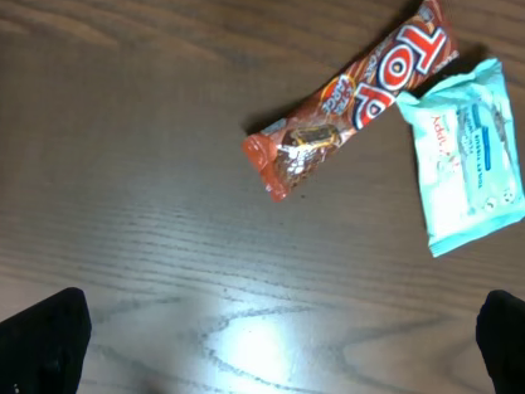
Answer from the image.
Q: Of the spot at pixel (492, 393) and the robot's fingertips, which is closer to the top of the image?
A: the robot's fingertips
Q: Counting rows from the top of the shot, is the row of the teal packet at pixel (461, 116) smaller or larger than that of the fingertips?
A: smaller
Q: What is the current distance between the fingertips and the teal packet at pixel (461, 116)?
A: ~23.2 centimetres
